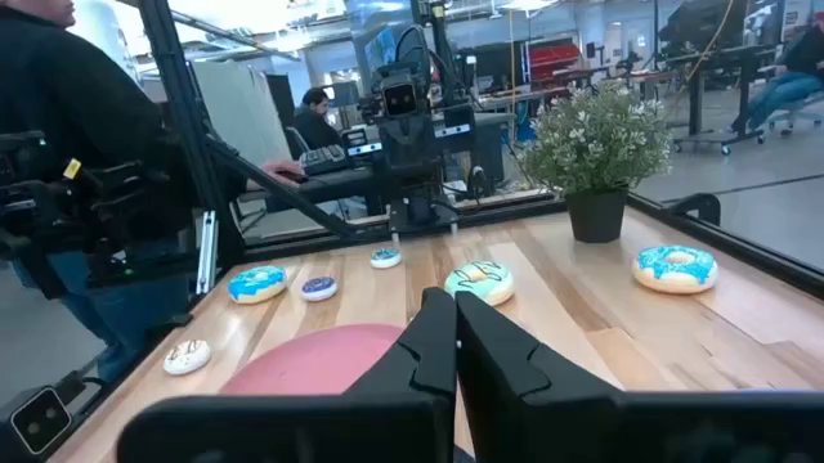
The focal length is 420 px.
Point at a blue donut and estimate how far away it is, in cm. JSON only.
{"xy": [259, 281], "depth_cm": 61.1}
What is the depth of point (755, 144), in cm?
378.4
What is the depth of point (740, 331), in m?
0.374
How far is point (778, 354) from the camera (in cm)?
33.9
